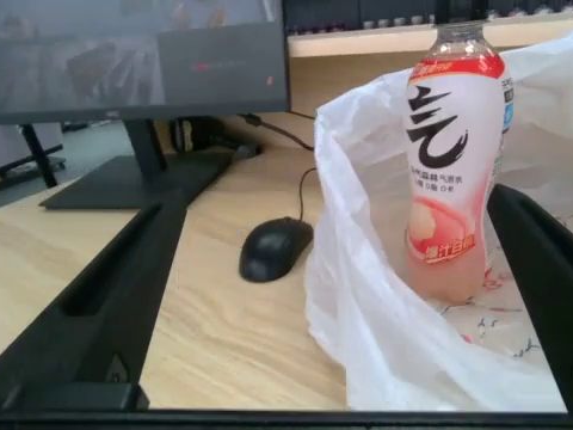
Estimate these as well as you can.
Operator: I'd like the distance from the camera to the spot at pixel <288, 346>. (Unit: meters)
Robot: around 0.286 meters
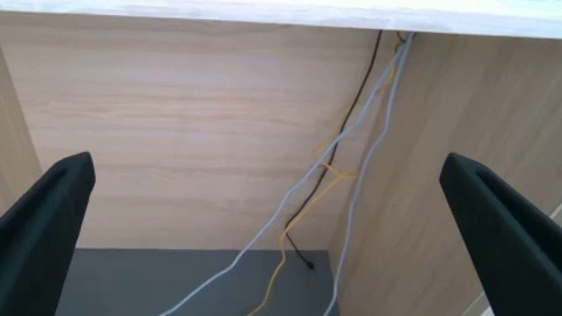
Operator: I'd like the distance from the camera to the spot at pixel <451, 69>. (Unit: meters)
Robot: around 0.758 meters
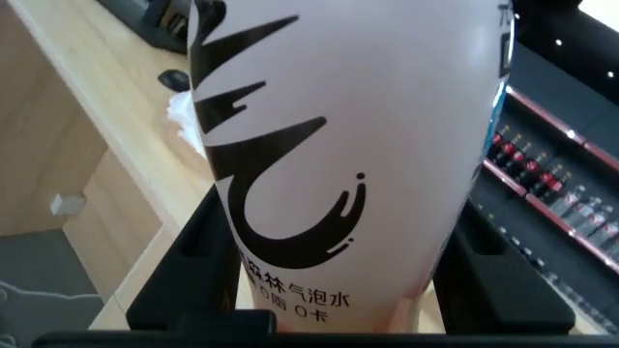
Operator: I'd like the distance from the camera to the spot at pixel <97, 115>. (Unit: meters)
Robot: around 0.420 meters
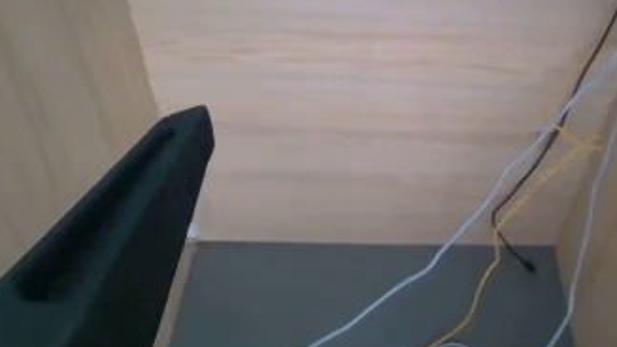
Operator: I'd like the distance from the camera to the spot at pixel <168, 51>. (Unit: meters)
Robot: around 1.001 meters
